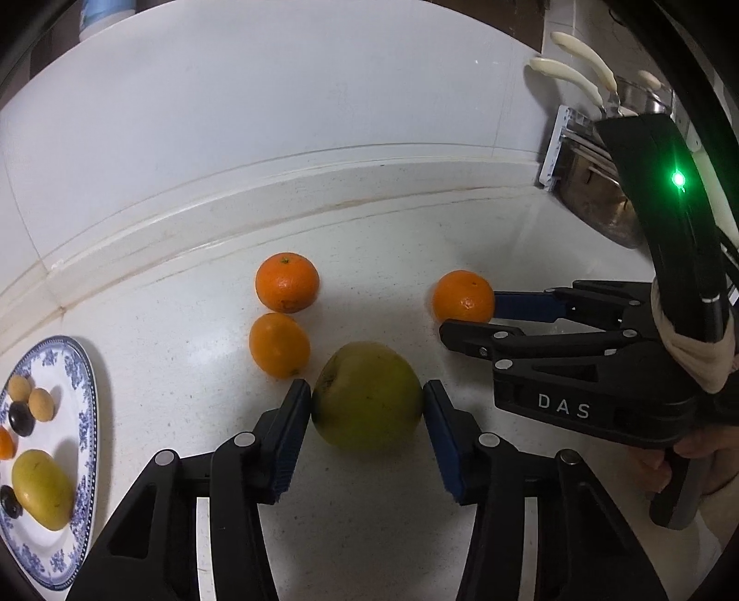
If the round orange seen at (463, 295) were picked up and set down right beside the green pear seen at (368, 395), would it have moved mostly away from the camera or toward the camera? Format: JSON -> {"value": "toward the camera"}
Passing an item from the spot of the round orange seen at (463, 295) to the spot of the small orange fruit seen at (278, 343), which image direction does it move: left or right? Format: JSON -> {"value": "left"}
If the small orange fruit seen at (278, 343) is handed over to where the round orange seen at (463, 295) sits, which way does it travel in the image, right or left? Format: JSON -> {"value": "right"}
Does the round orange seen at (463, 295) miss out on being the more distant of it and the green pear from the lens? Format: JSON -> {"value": "no"}
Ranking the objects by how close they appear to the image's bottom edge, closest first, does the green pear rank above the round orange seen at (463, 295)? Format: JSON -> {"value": "yes"}
